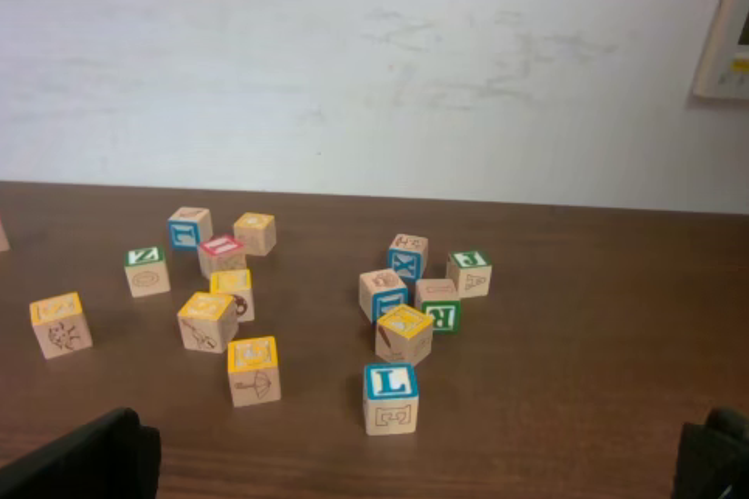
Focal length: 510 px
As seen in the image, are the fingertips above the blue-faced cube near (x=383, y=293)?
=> no
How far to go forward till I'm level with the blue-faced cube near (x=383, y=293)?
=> about 0.28 metres
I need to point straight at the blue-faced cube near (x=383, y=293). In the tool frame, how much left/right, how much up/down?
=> 0.01 metres left and 0.12 metres down
